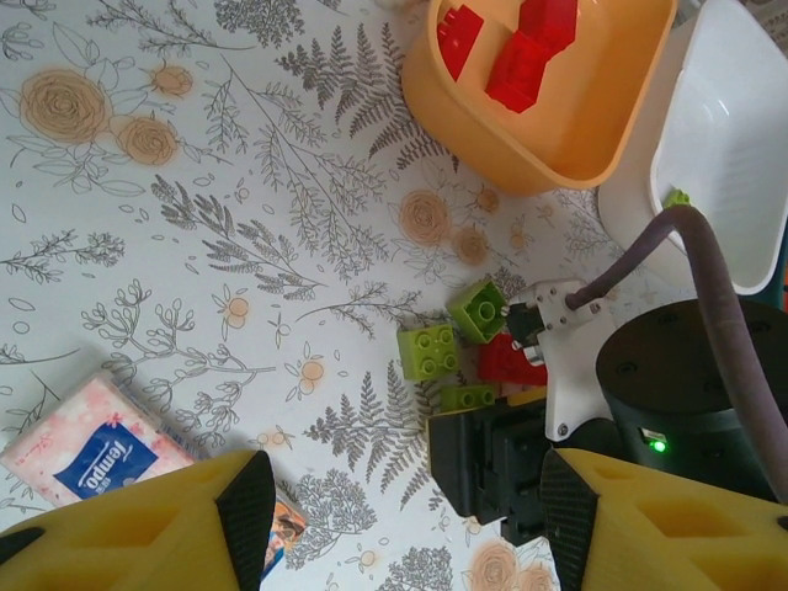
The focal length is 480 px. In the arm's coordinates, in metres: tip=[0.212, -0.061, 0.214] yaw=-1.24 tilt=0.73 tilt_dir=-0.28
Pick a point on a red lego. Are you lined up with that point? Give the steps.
Red lego: at (501, 363)
Spot straight below the gripper: (243, 398)
Gap right in the picture ≈ 0.163 m
Gap up in the picture ≈ 0.017 m
Picture right, in the arm's axes = (cos(yaw), sin(yaw)) = (cos(-1.24), sin(-1.24)) = (0.325, -0.946)
Picture up, in the arm's axes = (-sin(yaw), cos(yaw)) = (0.946, 0.325)
Move = gap right · picture right + gap up · picture up = 0.163 · (0.325, -0.946) + 0.017 · (0.946, 0.325) = (0.069, -0.149) m
New position = tip + move = (0.212, -0.061) + (0.069, -0.149) = (0.281, -0.210) m
Distance to move = √(0.069² + (-0.149)²) = 0.164 m
Lined up (within 0.02 m)? 0.164 ≥ 0.02, so no
